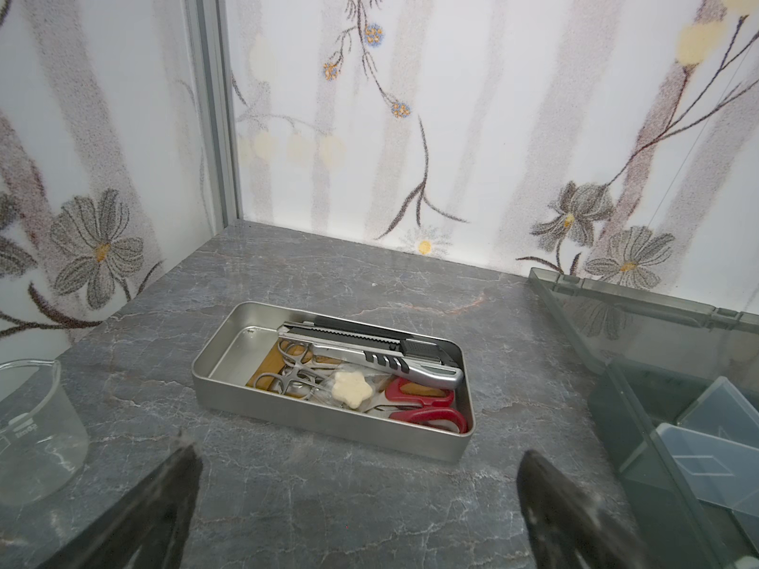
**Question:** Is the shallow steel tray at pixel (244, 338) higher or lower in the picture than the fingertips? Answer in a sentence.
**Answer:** The shallow steel tray at pixel (244, 338) is higher in the picture.

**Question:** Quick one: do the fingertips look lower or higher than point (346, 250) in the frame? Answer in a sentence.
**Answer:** In the frame, the fingertips appear lower than point (346, 250).

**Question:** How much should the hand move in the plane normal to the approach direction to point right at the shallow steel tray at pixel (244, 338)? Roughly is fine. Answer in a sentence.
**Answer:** You'd move 0.09 m to the left and 0.08 m down.

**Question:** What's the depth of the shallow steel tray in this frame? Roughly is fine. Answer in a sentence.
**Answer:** I'd estimate 0.27 m.

